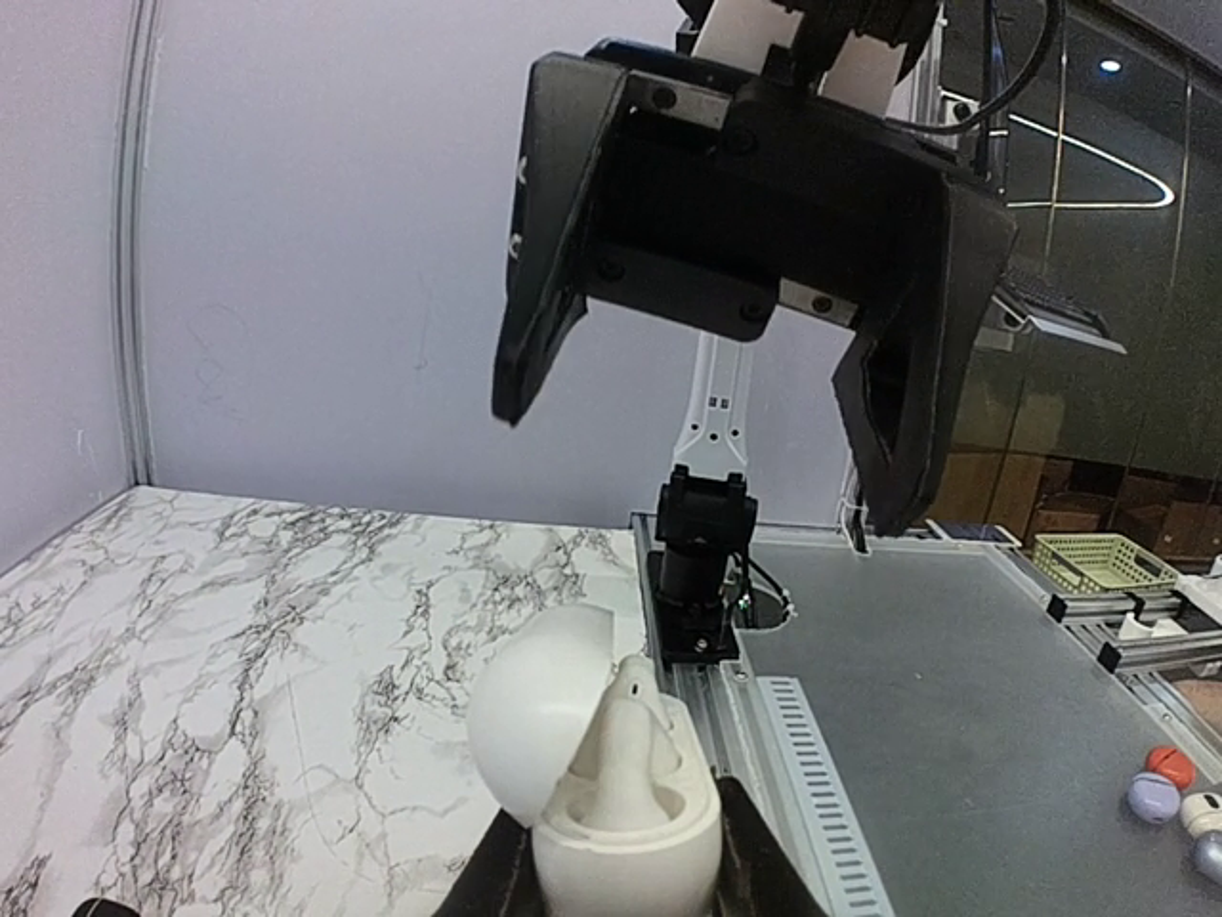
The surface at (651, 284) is 32.1 centimetres above the tabletop.
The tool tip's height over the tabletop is 24.9 centimetres.
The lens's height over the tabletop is 33.0 centimetres.
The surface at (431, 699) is 0.0 centimetres above the tabletop.
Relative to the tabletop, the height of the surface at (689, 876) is 26.5 centimetres.
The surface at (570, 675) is 28.3 centimetres above the tabletop.
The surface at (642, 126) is 36.2 centimetres above the tabletop.
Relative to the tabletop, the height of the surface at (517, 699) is 28.1 centimetres.
